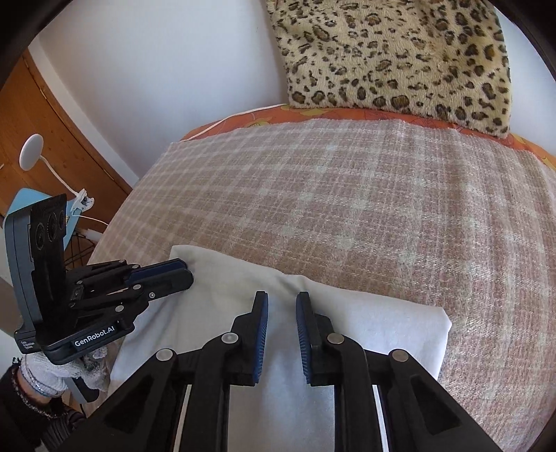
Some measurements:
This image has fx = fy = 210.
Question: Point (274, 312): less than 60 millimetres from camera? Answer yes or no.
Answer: No

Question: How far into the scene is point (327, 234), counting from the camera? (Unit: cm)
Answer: 15.6 centimetres

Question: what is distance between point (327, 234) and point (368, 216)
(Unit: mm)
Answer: 34 millimetres

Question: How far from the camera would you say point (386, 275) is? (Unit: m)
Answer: 0.124 metres

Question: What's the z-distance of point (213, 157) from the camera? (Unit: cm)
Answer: 30.5 centimetres

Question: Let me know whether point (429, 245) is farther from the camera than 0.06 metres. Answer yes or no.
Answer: Yes

